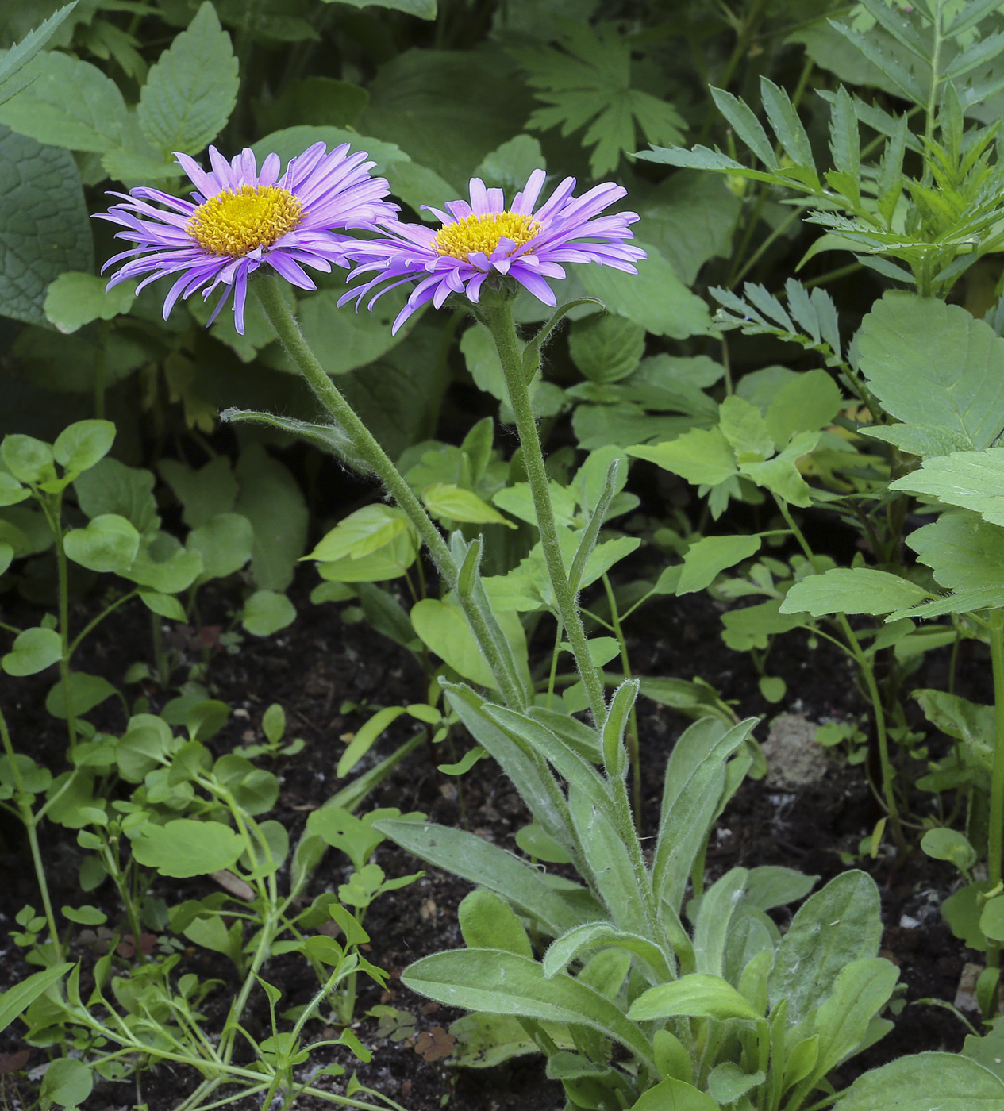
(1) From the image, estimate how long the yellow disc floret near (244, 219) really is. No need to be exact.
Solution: 18 mm
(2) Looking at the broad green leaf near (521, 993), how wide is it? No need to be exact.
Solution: 9 mm
